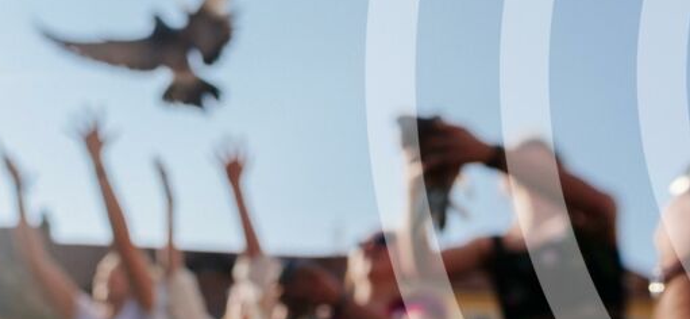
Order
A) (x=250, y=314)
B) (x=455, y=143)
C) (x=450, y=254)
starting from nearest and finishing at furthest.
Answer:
(x=455, y=143)
(x=450, y=254)
(x=250, y=314)

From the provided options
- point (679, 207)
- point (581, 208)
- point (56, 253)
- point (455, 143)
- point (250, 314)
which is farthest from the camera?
point (56, 253)

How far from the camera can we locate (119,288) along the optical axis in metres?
3.38

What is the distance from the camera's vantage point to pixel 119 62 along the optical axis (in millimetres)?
4166

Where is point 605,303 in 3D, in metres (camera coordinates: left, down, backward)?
(-0.72, 0.40, -2.53)

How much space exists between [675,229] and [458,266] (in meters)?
1.96

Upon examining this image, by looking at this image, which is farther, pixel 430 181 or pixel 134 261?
pixel 134 261

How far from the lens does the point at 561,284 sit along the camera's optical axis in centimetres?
261

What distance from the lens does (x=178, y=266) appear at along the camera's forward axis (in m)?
3.78

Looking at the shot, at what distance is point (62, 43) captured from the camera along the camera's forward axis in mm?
4103

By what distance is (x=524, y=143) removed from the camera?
249cm

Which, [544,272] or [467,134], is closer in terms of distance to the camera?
[467,134]

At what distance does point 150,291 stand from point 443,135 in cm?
186

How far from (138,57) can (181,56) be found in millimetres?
216

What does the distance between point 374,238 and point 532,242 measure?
82 cm

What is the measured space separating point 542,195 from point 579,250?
20cm

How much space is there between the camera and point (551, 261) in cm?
262

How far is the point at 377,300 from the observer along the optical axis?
10.9 ft

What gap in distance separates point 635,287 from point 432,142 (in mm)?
2140

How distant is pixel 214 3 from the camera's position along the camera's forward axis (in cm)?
450

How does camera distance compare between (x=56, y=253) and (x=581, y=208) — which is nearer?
(x=581, y=208)

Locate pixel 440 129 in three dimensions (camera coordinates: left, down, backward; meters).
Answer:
(-0.19, -0.06, -1.76)

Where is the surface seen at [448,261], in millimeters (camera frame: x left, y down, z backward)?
(-342, 343, -2978)
